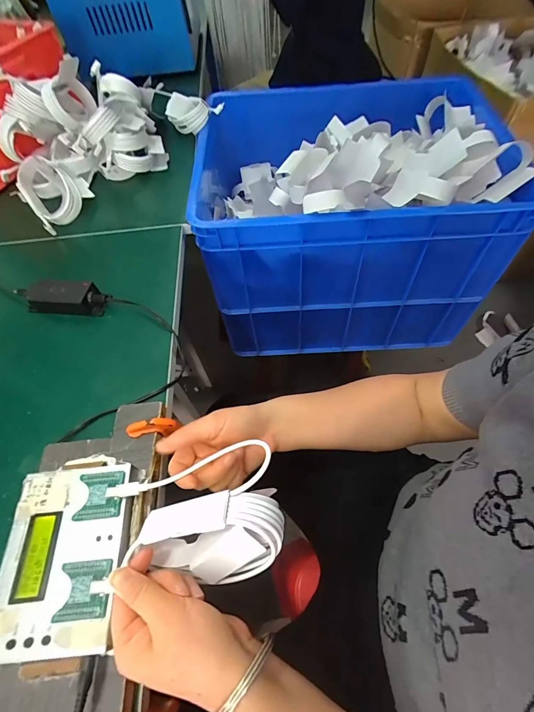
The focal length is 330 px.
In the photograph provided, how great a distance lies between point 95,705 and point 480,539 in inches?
12.33

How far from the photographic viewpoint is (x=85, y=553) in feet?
0.911

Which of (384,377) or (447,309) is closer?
(384,377)

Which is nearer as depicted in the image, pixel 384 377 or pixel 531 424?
pixel 531 424

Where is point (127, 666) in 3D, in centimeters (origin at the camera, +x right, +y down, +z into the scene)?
(-9.7, 21.6, 22.6)

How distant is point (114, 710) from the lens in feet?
0.800

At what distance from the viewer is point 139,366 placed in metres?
0.426

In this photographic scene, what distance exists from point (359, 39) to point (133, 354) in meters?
1.031

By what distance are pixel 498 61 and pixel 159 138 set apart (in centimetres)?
106.1

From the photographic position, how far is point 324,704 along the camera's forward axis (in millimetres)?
237

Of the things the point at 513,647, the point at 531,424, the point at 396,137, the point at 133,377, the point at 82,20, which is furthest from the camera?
the point at 82,20

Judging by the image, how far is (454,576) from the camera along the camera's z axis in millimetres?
232

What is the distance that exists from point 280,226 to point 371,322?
13.10 inches

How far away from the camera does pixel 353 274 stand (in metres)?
0.635

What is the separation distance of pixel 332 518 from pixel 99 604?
1.130ft

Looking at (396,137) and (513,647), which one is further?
(396,137)

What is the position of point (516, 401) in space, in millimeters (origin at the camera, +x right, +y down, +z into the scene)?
(185, 34, 239)

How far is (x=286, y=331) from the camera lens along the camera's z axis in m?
0.782

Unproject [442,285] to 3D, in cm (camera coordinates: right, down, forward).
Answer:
(34.6, -13.7, 65.0)

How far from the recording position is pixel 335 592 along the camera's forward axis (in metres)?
0.453

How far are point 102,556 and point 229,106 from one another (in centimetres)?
89.6

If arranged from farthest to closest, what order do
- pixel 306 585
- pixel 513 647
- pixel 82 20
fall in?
1. pixel 82 20
2. pixel 306 585
3. pixel 513 647

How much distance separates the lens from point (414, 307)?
69.8 cm
